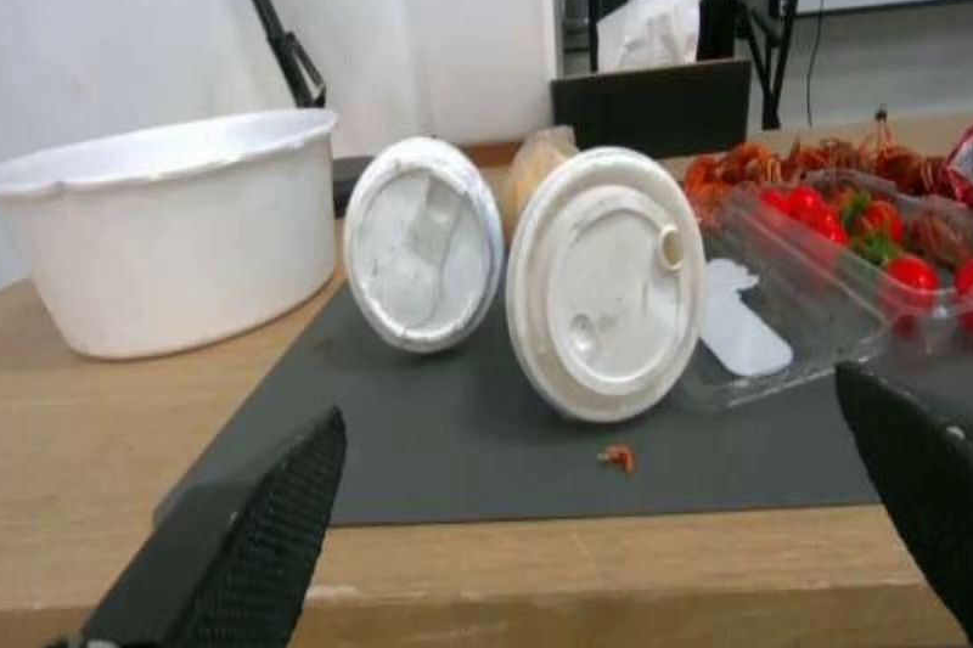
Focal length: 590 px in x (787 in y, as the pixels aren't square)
How far is the white lid at (605,281) away from the big white round bowl at (170,238)?
Options: 14.9cm | 8.3cm | 26.9cm | 48.6cm
=> 26.9cm
Estimate depth: the big white round bowl.
Options: 20.5cm | 35.0cm | 12.1cm | 59.6cm
=> 35.0cm
Would a 20cm slot accommodate the white lid at (605,281) widthwise?
Options: Yes | No
=> Yes
How much distance separates the camera from the white lid at (605,281)?
Options: 42.9cm | 24.1cm | 13.5cm
=> 24.1cm
